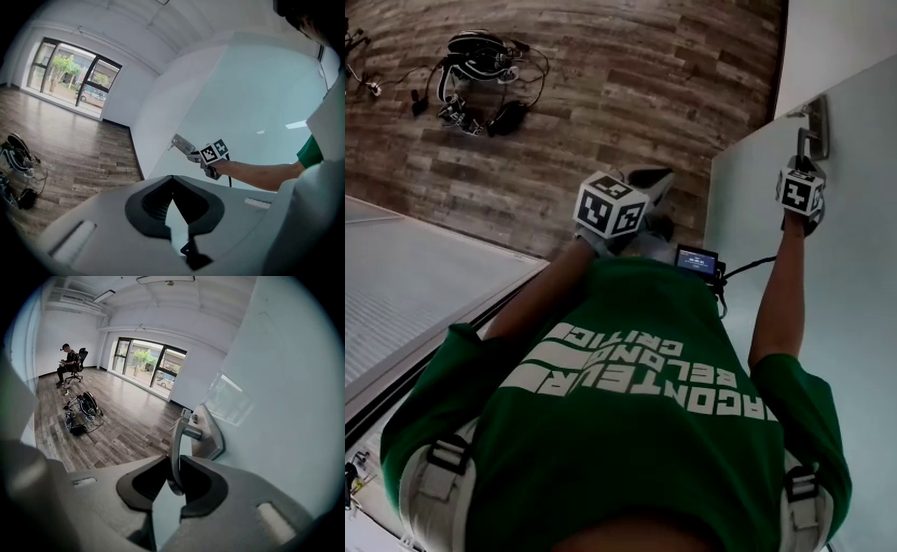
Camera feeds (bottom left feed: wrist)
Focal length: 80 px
the lever handle near (178, 437) compared to point (189, 390), nearer: The lever handle near (178, 437)
the lock plate near (209, 433) camera range: 0.4 feet
viewer distance to point (126, 357): 9.4 feet
